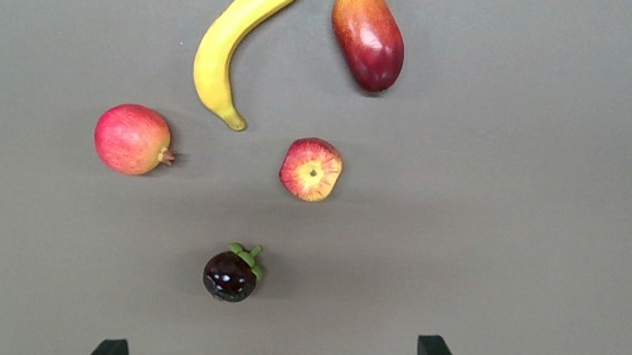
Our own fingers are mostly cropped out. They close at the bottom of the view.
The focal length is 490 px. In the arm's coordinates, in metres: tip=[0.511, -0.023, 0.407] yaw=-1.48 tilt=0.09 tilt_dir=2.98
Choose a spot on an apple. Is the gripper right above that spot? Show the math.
Apple: at (311, 169)
Going straight down, the gripper lands at: (305, 163)
Error right in the picture: about 0.007 m
Error up in the picture: about -0.006 m
Picture right, in the arm's axes = (cos(yaw), sin(yaw)) = (cos(-1.48), sin(-1.48)) = (0.091, -0.996)
Picture up, in the arm's axes = (-sin(yaw), cos(yaw)) = (0.996, 0.091)
Move = error right * picture right + error up * picture up = 0.007 * (0.091, -0.996) + (-0.006) * (0.996, 0.091) = (-0.005, -0.008) m
New position = tip + move = (0.511, -0.023) + (-0.005, -0.008) = (0.506, -0.031) m
Distance to move = sqrt((-0.005)^2 + (-0.008)^2) = 0.009 m
Lined up (within 0.02 m)? 0.009 < 0.02, so yes
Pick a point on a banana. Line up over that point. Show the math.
Banana: at (238, 39)
Going straight down, the gripper lands at: (305, 163)
Error right in the picture: about -0.069 m
Error up in the picture: about 0.132 m
Picture right, in the arm's axes = (cos(yaw), sin(yaw)) = (cos(-1.48), sin(-1.48)) = (0.091, -0.996)
Picture up, in the arm's axes = (-sin(yaw), cos(yaw)) = (0.996, 0.091)
Move = error right * picture right + error up * picture up = -0.069 * (0.091, -0.996) + 0.132 * (0.996, 0.091) = (0.125, 0.081) m
New position = tip + move = (0.511, -0.023) + (0.125, 0.081) = (0.636, 0.058) m
Distance to move = sqrt(0.125^2 + 0.081^2) = 0.149 m
Already lined up (within 0.02 m)? 0.149 >= 0.02, so no
